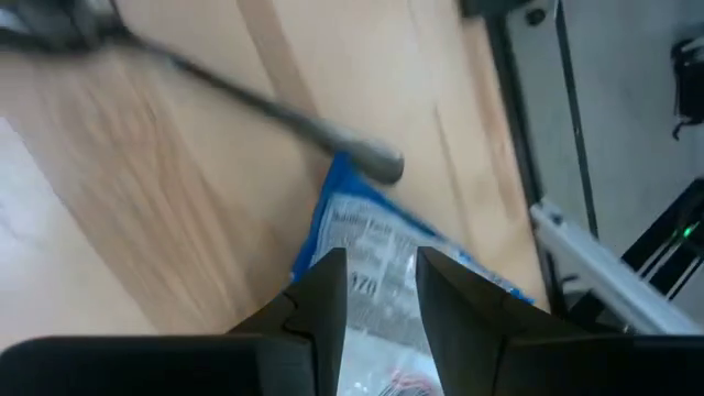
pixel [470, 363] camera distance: 71 millimeters
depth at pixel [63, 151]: 130 millimeters
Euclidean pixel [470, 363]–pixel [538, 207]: 232 millimeters
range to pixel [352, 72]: 189 millimeters
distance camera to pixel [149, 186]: 145 millimeters
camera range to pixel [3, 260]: 124 millimeters
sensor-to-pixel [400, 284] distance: 166 millimeters
